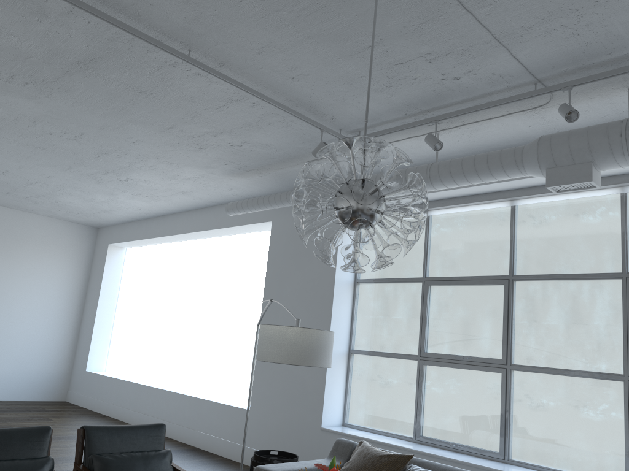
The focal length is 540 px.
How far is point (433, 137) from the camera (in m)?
4.074
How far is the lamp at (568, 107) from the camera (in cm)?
343.7
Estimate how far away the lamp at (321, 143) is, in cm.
450.4
